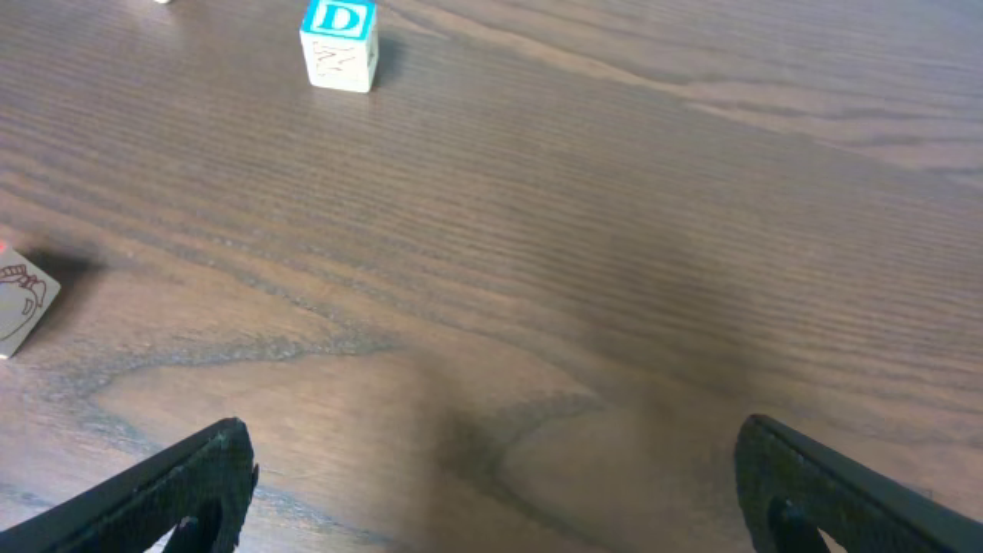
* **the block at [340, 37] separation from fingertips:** 0.201 metres
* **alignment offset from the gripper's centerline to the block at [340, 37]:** 0.067 metres to the left; 0.075 metres up
